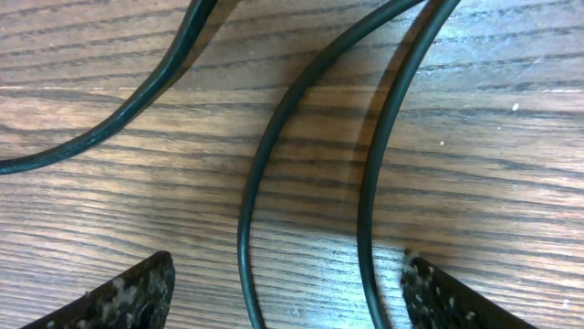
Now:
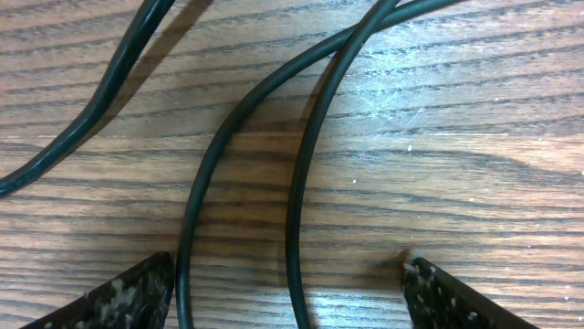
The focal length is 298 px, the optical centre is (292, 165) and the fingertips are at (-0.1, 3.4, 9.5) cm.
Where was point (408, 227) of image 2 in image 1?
[499, 196]
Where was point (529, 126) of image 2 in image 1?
out of view
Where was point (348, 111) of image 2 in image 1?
[443, 63]
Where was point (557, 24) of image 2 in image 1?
out of view
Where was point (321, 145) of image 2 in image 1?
[408, 102]
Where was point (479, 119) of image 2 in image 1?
out of view
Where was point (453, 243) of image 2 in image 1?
[552, 218]
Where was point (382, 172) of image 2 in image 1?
[477, 134]
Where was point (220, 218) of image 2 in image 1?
[292, 176]
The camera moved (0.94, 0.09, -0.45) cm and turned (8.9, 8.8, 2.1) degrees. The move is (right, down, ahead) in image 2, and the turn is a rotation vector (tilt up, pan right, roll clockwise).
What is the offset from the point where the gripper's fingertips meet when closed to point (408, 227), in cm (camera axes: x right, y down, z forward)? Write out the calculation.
Match in image 1: (499, 196)
Lens distortion: small
Without the rotation = (499, 196) rotated by (-8.9, -8.8, -2.1) degrees = (443, 233)
Parallax in x = 443 − 408 = 35 px
Pixels from centre = 443 − 292 = 151 px
Depth = (focal length × move right − pixels from centre × move ahead) / parallax = (298 × 0.94 − 151 × (-0.45)) / 35 = (280.12 − (-67.95)) / 35 = 348.07 / 35 = 9.9 cm
Right of the camera = (x − centre x) × depth / focal length = (408 − 292) × 9.9 / 298 = 3.9 cm
Down from the camera = (y − centre y) × depth / focal length = (227 − 165) × 9.9 / 298 = 2.1 cm
From the fingertips = (right, down, depth) − fingertips = (3.9, 2.1, 9.9) − (-0.1, 3.4, 9.5) = (4.0, -1.3, 0.4) cm
Between the fingers? maybe
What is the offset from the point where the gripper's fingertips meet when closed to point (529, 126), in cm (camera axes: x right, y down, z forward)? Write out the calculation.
Match in image 1: out of view, so can't triangulate
Depth by eye ≈ 8.9 cm
Right of the camera = (x − centre x) × depth / focal length = (529 − 292) × 8.9 / 298 = 7.1 cm
Down from the camera = (y − centre y) × depth / focal length = (126 − 165) × 8.9 / 298 = -1.2 cm
From the fingertips = (right, down, depth) − fingertips = (7.1, -1.2, 8.9) − (-0.1, 3.4, 9.5) = (7.2, -4.6, -0.6) cm
Between the fingers? no
